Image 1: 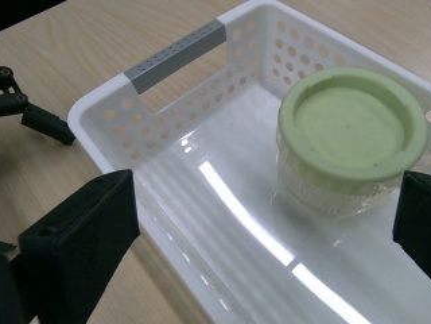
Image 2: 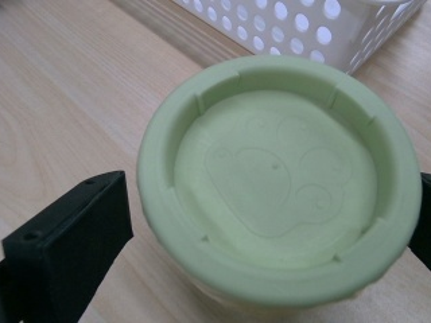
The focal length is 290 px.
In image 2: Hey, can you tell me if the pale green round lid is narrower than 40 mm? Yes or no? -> No
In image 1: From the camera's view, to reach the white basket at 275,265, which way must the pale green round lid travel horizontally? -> left
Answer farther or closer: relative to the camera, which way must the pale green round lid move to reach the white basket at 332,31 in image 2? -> farther
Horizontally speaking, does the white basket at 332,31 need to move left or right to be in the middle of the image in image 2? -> left
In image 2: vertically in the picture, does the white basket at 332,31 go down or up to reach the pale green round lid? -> down
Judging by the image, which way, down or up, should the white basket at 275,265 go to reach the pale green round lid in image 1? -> up
